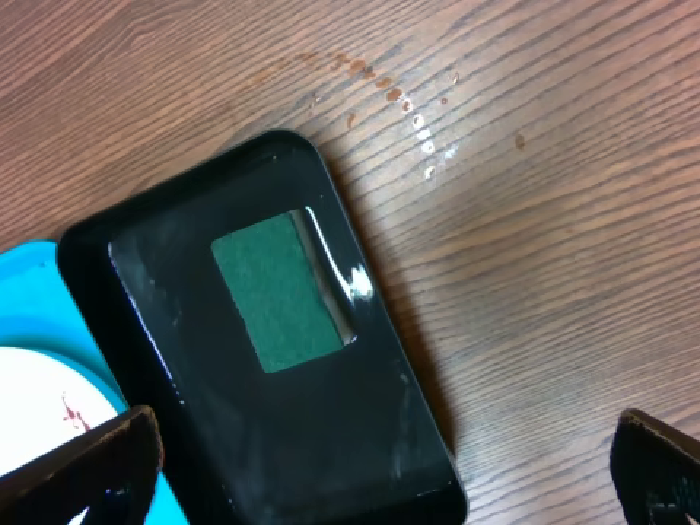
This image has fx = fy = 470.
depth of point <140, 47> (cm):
31.4
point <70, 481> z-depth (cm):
7.3
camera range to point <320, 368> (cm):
32.9
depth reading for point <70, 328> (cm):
36.5
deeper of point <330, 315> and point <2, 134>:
point <2, 134>
